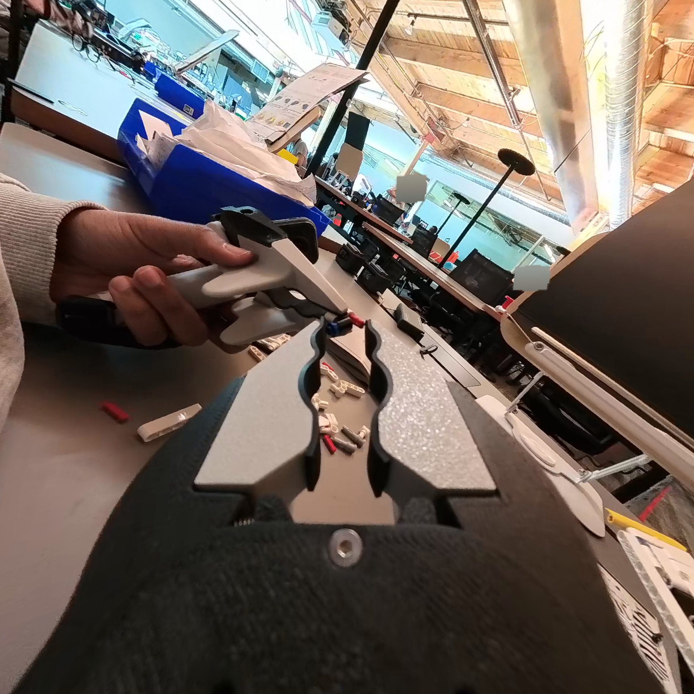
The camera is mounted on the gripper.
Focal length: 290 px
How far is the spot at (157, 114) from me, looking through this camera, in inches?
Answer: 18.6 in
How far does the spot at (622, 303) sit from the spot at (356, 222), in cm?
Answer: 236.8 cm
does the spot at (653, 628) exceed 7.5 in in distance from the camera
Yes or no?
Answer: yes
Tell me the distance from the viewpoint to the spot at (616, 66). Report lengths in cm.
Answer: 227.1 cm
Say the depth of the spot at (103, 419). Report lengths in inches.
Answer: 6.5 in
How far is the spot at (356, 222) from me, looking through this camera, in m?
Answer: 2.505 m
